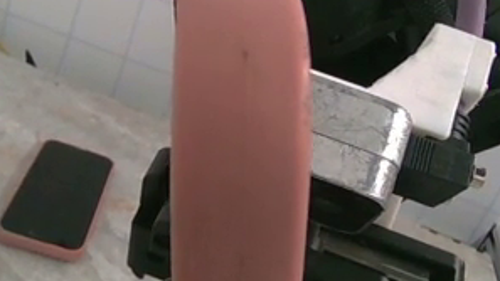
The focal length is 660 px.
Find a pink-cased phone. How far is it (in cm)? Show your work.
Position in the image: (58, 197)
Endpoints: (18, 188), (94, 213)
Apparent size = √((94 - 18)² + (213 - 188)²) = 80 px
Actual size ≈ 6.9 cm
Depth = focal length × actual size / apparent size = 660 × 6.9 / 80 = 56.9 cm
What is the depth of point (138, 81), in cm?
83.9
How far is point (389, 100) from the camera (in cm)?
15.1
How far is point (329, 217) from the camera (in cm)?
18.1
